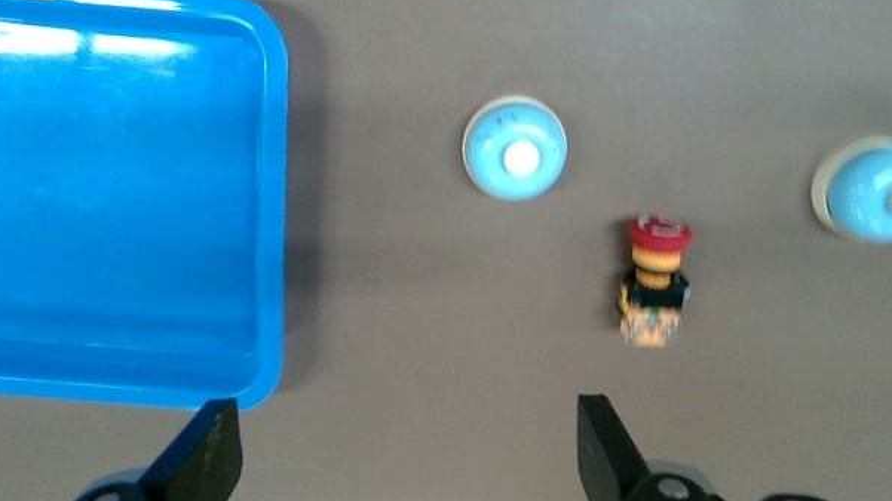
- To put the tray at (101,196) where the red-capped switch at (653,279) is, should it go right or left in the photo?
= right
- If the gripper were moved 10 cm forward, would its fingertips stop short of the tray at (101,196)?
= yep
- Which vertical direction in the image leads the gripper away from the tray at (101,196)?
= down
- Looking at this image, if the gripper moves 10 cm forward, will the fingertips stop short of the red-capped switch at (653,279)?
= yep
- Answer up or down. In the frame, which way is the red-capped switch at (653,279) from the tray at (101,196)?
= down
